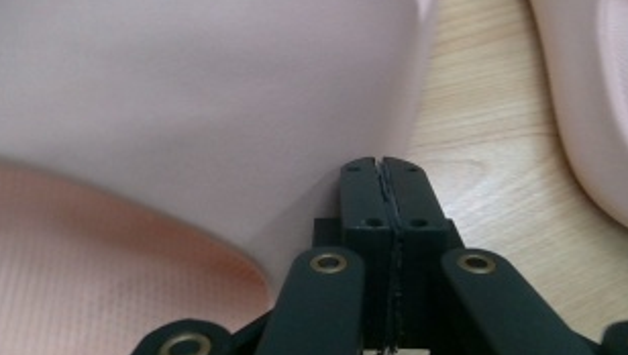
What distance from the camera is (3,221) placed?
0.133 m

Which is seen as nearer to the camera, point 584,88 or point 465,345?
point 465,345

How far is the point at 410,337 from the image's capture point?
0.272 feet

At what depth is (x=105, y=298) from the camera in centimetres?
11.6

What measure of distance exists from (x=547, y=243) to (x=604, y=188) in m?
0.029

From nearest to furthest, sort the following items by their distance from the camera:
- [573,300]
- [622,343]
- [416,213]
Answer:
[622,343], [416,213], [573,300]

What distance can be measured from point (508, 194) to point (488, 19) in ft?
0.321

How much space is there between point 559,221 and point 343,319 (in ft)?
0.408

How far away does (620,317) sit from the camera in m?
0.136

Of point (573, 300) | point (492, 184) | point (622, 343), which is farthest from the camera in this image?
point (492, 184)

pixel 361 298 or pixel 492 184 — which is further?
pixel 492 184

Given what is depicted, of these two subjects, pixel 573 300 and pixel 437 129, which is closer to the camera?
pixel 573 300

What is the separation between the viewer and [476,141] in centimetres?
16.9

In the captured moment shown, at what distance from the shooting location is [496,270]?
0.073 meters

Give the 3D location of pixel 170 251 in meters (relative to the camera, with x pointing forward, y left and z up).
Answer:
(0.130, 0.041, -0.022)

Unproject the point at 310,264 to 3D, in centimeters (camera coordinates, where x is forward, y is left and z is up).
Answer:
(7.7, 0.0, -1.5)

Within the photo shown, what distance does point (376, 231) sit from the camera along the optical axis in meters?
0.082

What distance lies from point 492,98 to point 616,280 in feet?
0.277

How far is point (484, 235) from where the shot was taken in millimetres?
148

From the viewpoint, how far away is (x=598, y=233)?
0.498 ft

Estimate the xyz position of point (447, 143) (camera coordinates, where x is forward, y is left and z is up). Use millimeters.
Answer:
(168, -52, 13)

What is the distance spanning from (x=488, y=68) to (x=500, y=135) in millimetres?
37

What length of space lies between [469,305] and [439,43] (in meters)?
0.158
